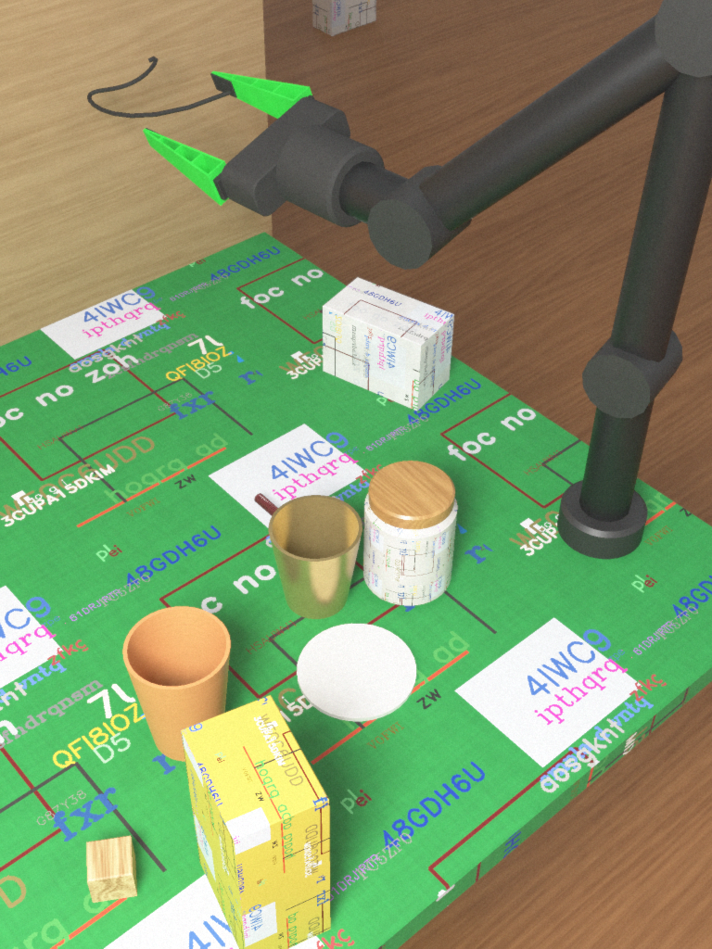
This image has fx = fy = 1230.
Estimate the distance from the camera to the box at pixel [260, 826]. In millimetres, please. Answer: around 726 millimeters
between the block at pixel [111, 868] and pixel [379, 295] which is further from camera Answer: pixel [379, 295]
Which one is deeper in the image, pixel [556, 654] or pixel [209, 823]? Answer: pixel [556, 654]
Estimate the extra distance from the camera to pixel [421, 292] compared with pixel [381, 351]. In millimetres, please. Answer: around 1278 millimeters
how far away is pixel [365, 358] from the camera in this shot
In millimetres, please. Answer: around 1261 millimeters
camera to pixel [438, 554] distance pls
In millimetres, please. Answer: around 1028 millimeters
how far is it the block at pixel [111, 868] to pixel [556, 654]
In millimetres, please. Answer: around 401 millimeters
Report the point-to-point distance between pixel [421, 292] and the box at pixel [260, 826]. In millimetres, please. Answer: around 1896 millimeters
